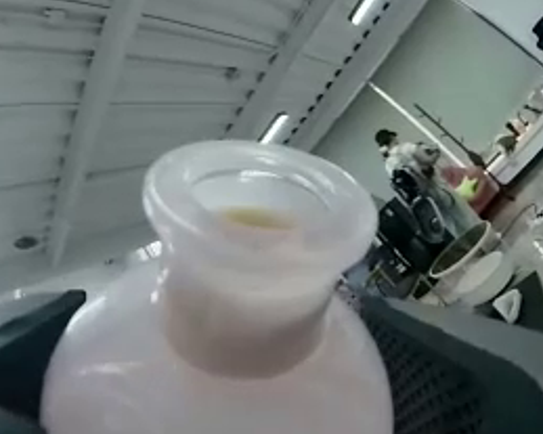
Please tell me the depth of point (267, 7) as seen from the camera.
2.28 meters

So how far away from us is point (49, 42) in this picture?
1.33 meters

Point (206, 87) and point (384, 235): which is further from the camera?
Point (384, 235)

Compared to point (168, 61), how much farther from the lens is point (114, 240)?
1.63 meters

Check whether the distance from the camera to point (87, 53) is below 0.8 meters. Yes or no?
No

I'm wondering how far point (384, 235) is from point (87, 53).
4.09 meters

